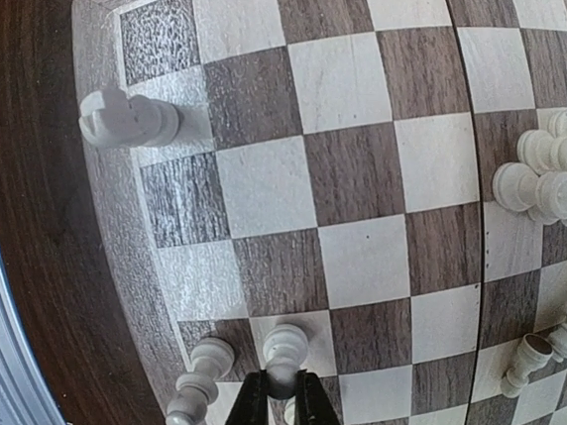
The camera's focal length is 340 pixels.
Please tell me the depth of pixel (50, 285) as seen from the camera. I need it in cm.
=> 15.8 centimetres
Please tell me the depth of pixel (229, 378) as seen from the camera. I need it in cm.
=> 12.7 centimetres
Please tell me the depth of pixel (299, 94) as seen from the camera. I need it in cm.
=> 10.3 centimetres
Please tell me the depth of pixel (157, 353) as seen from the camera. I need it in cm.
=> 12.8 centimetres
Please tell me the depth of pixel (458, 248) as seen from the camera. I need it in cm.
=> 10.7 centimetres
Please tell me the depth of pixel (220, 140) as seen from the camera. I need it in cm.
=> 10.9 centimetres
